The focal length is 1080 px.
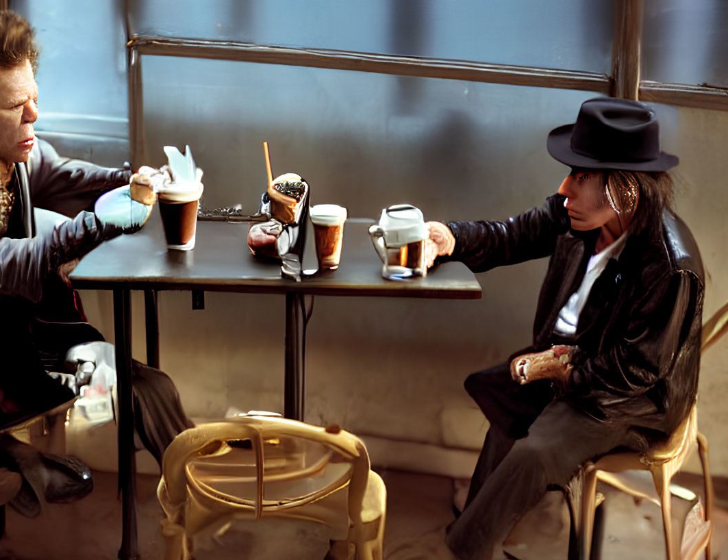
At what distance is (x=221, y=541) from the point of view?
3153 mm

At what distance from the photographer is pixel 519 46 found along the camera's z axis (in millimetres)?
3146

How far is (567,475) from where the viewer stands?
8.75 ft

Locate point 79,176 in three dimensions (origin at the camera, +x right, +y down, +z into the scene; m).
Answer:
(-0.82, -0.30, 3.08)

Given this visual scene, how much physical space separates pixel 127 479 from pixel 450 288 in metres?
1.10

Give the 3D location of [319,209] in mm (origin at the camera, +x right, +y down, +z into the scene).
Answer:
(-109, -171, 2633)

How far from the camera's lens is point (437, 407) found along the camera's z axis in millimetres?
3504

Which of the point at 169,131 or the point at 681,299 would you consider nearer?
the point at 681,299

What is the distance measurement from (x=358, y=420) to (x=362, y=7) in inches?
50.8

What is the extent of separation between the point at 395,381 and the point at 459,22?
1.12 m

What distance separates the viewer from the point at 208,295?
136 inches

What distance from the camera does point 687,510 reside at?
10.2 ft

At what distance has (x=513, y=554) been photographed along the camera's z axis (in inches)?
125

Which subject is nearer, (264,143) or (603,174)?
(603,174)

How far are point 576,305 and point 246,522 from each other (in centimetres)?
116

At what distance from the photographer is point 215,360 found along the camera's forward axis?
3483 mm

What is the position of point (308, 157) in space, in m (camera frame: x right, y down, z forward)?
(-0.17, -0.37, 3.28)

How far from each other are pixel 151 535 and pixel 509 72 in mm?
1706

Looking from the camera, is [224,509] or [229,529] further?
[229,529]

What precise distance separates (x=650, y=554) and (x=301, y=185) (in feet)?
4.91

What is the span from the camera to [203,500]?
235cm
